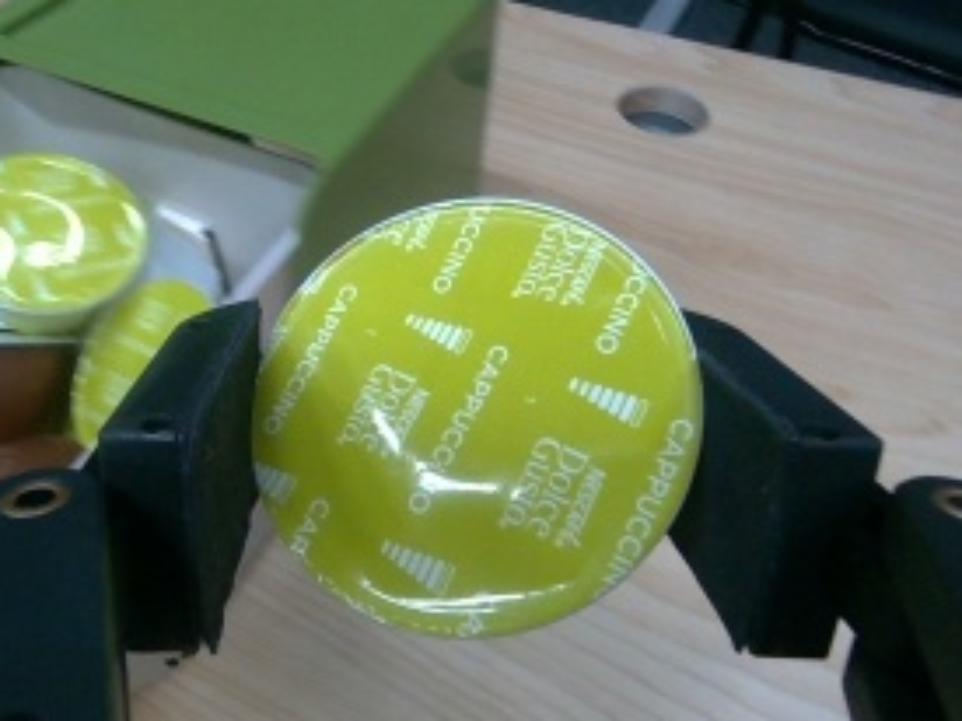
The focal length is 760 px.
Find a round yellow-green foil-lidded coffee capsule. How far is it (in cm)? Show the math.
Pixel: (481, 418)
Opposite edges: (477, 201), (477, 635)
Apparent size = 635 − 201 = 434 px
Actual size ≈ 4.9 cm
Depth = focal length × actual size / apparent size = 760 × 4.9 / 434 = 8.6 cm
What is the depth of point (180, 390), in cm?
7.6
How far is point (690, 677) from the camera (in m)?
0.227
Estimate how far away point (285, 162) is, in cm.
20.6
